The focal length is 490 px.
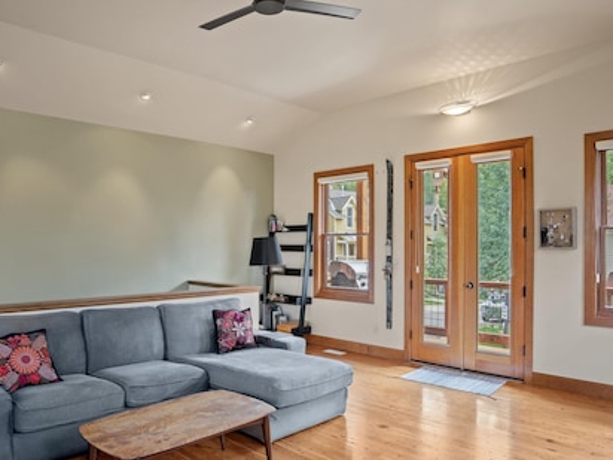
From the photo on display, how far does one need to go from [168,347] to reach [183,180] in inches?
111

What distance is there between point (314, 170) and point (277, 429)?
4.24 metres

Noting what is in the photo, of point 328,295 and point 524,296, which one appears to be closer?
point 524,296

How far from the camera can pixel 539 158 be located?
5.05 metres

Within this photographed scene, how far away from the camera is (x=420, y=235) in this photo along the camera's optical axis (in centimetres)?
590

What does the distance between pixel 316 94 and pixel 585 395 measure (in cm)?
426

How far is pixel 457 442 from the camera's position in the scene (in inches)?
139

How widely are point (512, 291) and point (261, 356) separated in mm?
2801

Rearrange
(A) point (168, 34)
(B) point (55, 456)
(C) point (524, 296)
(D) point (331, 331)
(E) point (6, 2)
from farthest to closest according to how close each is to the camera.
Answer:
(D) point (331, 331) > (C) point (524, 296) > (A) point (168, 34) > (E) point (6, 2) > (B) point (55, 456)

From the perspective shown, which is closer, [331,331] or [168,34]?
[168,34]

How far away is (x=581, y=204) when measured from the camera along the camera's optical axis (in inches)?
189

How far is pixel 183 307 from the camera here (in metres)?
4.30

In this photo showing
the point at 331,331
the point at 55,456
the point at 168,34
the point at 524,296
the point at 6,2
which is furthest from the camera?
the point at 331,331

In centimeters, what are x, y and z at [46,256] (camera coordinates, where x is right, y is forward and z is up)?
(-277, 497, -29)

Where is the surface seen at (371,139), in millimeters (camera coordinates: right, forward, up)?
(811, 6348, 1158)

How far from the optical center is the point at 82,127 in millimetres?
5281

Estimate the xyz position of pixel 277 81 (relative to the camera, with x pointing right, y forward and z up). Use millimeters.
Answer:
(-340, 5514, 1674)

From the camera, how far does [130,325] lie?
12.8 feet

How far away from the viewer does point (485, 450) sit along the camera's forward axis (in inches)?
135

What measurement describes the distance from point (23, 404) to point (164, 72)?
3563 millimetres

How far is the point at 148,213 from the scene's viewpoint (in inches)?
233

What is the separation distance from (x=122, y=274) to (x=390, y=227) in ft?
10.8

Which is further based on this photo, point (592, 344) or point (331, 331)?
point (331, 331)
